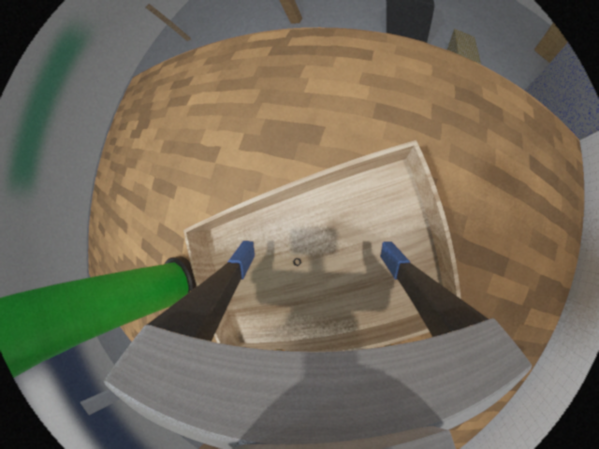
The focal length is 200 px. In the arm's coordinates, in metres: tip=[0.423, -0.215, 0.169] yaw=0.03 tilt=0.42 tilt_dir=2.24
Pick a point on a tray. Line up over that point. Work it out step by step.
Tray: pixel (331, 254)
Going straight down, the gripper lands at: (334, 241)
Gap right in the image ≈ -0.002 m
Gap up in the image ≈ -0.016 m
Image right, in the arm's axes = (cos(yaw), sin(yaw)) = (cos(0.03), sin(0.03)) = (1.000, 0.030)
Image up, in the arm's axes = (-sin(yaw), cos(yaw)) = (-0.030, 1.000)
Move = gap right × image right + gap up × image up = -0.002 × (1.000, 0.030) + (-0.016) × (-0.030, 1.000) = (-0.002, -0.016) m
Target = tip + move = (0.423, -0.215) + (-0.002, -0.016) = (0.421, -0.231) m
Distance to move = √((-0.002)² + (-0.016)²) = 0.016 m
Lined up to begin with (within 0.02 m)? 0.016 < 0.02, so yes
